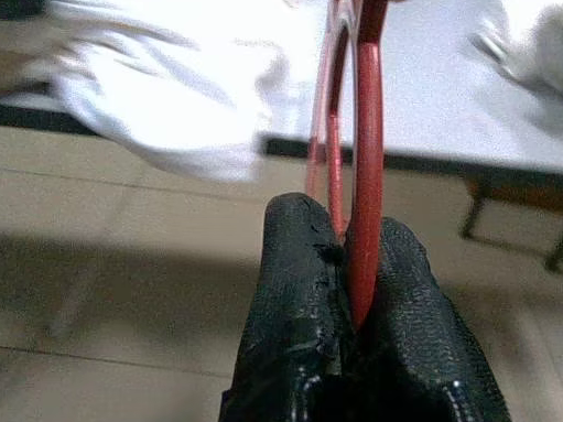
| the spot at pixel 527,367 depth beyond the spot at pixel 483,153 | 0.686 meters |
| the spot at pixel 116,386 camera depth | 0.870 meters |
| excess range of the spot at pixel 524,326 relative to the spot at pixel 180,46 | 0.741 meters |
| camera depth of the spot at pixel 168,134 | 0.233 meters |
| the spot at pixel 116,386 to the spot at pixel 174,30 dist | 0.783 meters |
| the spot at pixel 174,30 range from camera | 0.272 meters |
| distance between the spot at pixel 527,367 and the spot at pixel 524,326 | 0.109 meters |
